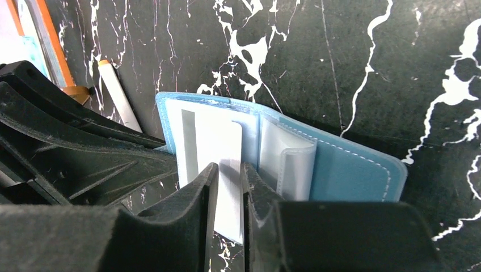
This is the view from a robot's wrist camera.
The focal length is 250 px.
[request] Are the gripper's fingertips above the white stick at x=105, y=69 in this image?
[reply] No.
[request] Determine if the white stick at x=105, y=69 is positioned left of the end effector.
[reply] yes
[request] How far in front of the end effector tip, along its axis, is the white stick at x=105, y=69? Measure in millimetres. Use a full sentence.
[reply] Projected onto the approach axis, the distance from the fingertips to the white stick at x=105, y=69 comes to 138 millimetres.
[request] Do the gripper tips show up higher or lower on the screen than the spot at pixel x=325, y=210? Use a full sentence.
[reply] The gripper tips are higher in the picture.
